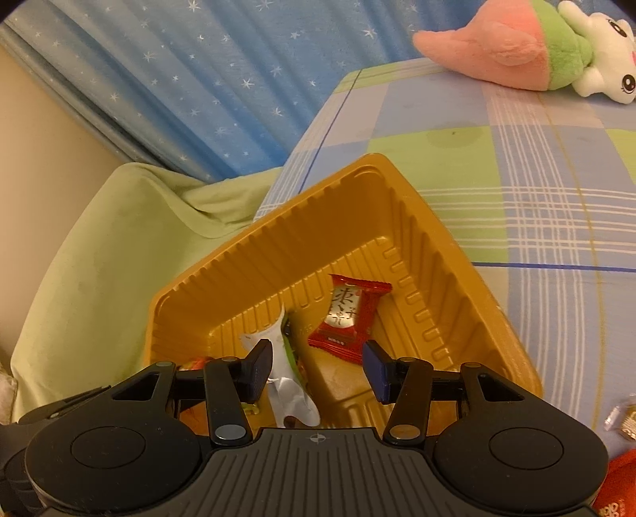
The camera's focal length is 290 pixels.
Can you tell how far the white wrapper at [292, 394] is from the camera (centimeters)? Approx. 19.4 centimeters.
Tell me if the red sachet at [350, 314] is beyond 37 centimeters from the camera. Nope.
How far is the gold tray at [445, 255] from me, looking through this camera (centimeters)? Approx. 15.1 centimeters.
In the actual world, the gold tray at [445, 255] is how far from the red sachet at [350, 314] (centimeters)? Approx. 7.9 centimeters.
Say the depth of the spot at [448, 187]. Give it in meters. Approx. 0.248 meters.
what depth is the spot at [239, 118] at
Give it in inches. Approx. 32.1 inches.
